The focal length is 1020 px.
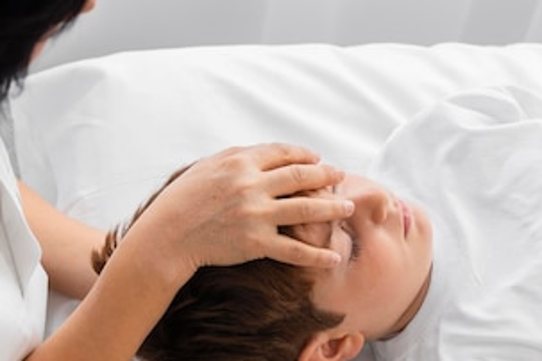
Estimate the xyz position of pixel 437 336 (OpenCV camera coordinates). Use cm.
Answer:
(19, 18, 116)

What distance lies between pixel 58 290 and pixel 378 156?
463mm

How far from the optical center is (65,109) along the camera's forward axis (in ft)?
4.91

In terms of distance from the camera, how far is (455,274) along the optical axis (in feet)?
4.00

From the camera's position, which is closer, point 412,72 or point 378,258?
point 378,258

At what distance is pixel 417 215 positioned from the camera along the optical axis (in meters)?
1.23

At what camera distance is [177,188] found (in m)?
1.03

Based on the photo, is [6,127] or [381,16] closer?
[6,127]

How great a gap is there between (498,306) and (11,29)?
2.25 feet

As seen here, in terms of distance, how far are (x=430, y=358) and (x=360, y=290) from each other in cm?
11

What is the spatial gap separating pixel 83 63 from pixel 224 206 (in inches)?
24.3

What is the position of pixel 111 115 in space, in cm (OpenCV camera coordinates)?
(-22, -9, 144)

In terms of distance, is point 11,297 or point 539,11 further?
point 539,11

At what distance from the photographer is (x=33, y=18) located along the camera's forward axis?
685 mm

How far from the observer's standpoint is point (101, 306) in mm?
998

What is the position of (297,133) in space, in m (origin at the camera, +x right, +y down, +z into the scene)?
(0.04, -0.07, 1.45)

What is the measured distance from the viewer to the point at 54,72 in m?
1.53

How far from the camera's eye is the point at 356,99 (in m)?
1.51

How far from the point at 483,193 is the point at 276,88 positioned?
0.37 m

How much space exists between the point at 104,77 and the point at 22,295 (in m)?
0.51

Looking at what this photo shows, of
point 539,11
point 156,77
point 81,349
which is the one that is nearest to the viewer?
point 81,349

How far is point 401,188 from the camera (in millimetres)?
1345

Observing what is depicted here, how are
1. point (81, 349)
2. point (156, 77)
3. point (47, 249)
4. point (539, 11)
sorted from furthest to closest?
point (539, 11)
point (156, 77)
point (47, 249)
point (81, 349)
